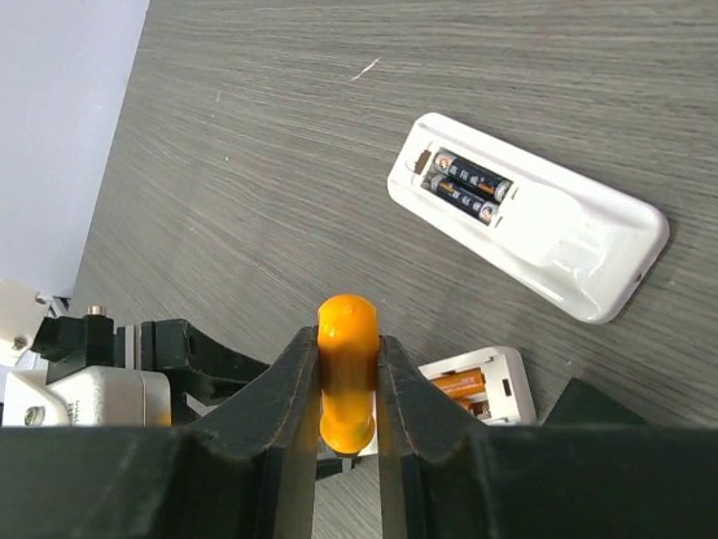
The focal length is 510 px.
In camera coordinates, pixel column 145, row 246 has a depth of 0.514 m.
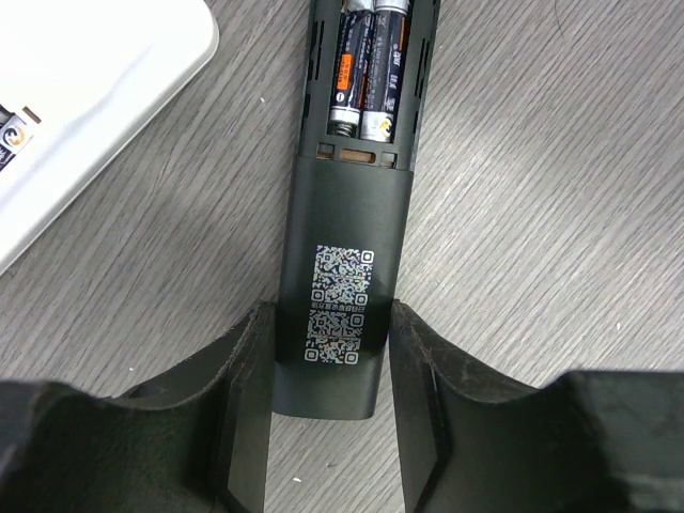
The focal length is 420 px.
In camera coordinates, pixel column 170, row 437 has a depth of 0.053 m.
